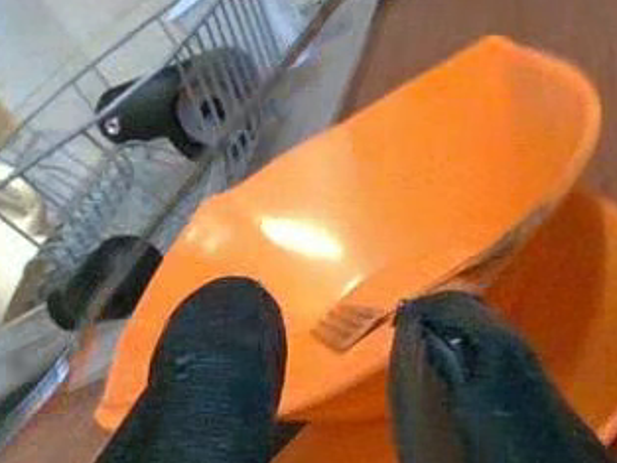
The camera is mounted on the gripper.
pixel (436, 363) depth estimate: 8.0cm
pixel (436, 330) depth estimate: 8.4cm
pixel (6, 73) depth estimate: 78.9cm
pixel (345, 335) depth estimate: 31.3cm
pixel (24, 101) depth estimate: 79.2cm
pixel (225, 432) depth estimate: 7.0cm
